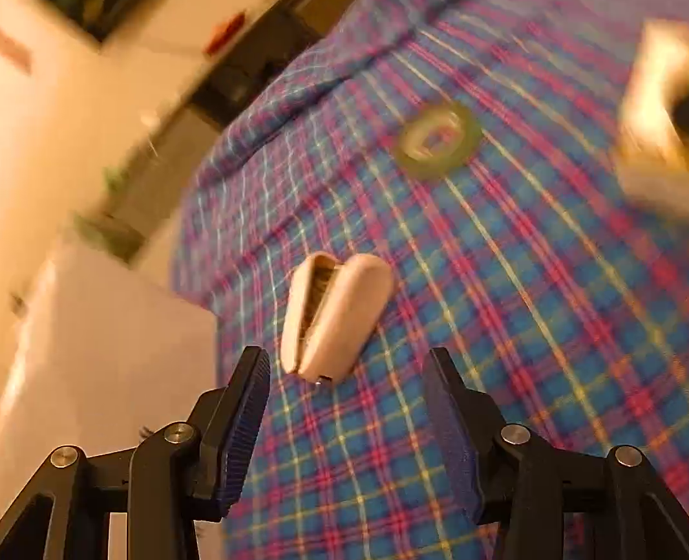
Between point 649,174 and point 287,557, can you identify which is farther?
point 287,557

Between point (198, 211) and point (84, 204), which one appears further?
point (84, 204)

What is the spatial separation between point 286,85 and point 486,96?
0.22 m

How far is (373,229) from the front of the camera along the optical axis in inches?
7.43

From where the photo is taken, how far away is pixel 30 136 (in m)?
1.36

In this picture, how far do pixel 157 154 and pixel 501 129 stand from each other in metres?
1.45

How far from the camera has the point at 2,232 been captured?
162.0 cm

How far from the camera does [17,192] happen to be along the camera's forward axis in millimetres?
1514

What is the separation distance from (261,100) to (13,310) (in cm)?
271.4

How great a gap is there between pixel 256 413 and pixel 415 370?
61 mm

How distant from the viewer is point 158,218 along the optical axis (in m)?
1.52

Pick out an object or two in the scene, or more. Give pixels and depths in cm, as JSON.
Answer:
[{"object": "pink stapler", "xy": [337, 314], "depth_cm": 14.6}]

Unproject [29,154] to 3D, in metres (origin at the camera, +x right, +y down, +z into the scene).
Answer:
(-1.532, -0.581, 1.413)

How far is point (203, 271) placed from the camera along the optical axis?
0.30 m

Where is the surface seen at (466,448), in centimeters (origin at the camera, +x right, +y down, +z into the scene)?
(2.5, 3.5, 7.4)

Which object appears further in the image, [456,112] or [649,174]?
[456,112]

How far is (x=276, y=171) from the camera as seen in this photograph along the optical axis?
303 millimetres

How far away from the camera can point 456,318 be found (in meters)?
0.14
